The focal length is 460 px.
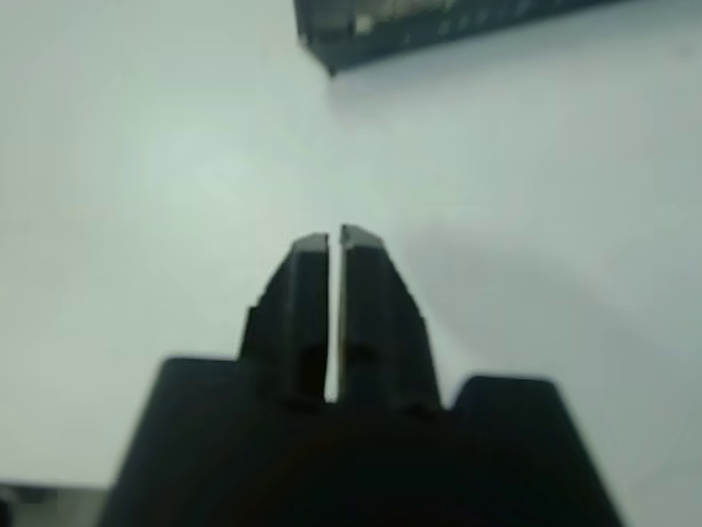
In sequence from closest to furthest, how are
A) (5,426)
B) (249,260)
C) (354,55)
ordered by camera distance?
(354,55)
(249,260)
(5,426)

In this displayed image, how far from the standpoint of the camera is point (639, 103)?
0.431ft

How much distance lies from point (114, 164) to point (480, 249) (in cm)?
14.2

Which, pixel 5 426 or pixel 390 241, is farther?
pixel 5 426

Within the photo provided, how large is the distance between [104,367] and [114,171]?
8.2cm

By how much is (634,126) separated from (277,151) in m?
0.108

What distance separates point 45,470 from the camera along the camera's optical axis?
20.5cm

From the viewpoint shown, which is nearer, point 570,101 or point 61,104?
point 570,101

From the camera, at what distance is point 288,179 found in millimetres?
160

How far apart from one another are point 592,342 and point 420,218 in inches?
2.53

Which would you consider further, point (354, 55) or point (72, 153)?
point (72, 153)

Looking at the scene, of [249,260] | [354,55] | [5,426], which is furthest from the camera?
[5,426]

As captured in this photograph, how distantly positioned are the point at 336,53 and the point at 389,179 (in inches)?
1.61

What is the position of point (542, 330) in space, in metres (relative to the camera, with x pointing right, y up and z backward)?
(0.059, -0.021, -0.143)

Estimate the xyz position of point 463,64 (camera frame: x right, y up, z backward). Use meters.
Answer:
(0.034, 0.060, -0.142)

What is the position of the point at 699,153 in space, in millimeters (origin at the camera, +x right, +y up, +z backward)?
(95, 30, -129)

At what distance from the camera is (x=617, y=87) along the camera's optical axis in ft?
0.434

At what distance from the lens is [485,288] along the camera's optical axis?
146 mm

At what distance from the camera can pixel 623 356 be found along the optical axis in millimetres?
138

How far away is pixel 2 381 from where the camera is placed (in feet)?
0.676

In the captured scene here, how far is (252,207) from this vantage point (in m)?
0.165

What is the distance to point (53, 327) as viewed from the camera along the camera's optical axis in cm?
19.4

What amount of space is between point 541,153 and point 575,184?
1.3 cm
